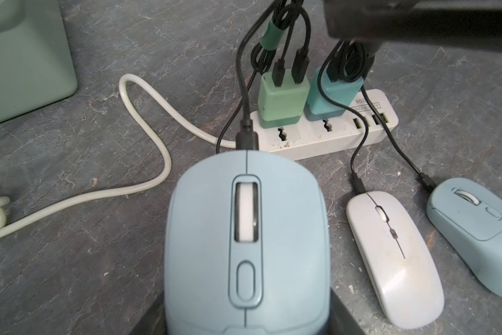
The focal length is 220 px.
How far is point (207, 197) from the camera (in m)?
0.077
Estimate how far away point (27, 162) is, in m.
0.237
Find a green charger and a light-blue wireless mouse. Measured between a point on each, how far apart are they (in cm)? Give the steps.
Green charger: pixel (283, 100), depth: about 19.2 cm
Light-blue wireless mouse: pixel (247, 256), depth: about 6.8 cm
Gap across the image: about 8.9 cm
Depth gap = 19.2 - 6.8 = 12.4 cm
Total distance = sqrt(gap across the image^2 + depth gap^2) = sqrt(8.9^2 + 12.4^2) = 15.3 cm
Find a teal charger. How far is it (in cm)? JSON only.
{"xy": [332, 92], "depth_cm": 19.7}
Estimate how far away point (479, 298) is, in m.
0.199
